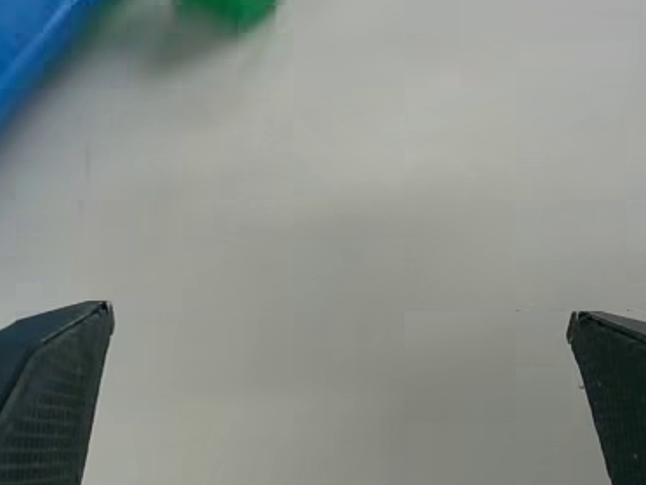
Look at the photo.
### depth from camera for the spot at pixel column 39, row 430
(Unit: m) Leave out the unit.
0.071

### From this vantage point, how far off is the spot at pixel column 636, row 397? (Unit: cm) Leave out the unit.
8.6

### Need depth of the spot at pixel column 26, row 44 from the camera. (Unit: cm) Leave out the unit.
18.2

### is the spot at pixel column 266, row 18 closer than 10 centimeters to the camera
No.

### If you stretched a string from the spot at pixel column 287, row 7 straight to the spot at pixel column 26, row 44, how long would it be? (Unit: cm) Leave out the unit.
10.2

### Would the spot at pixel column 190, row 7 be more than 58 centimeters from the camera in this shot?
No.

